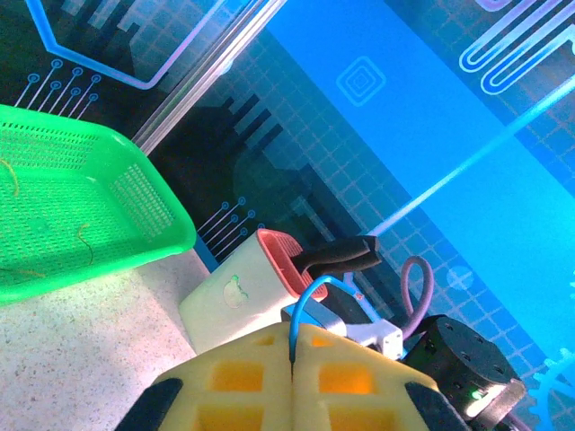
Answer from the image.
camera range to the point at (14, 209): 47.1 cm.
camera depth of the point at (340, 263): 53.4 cm.
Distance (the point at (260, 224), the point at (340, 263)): 26.9 cm.
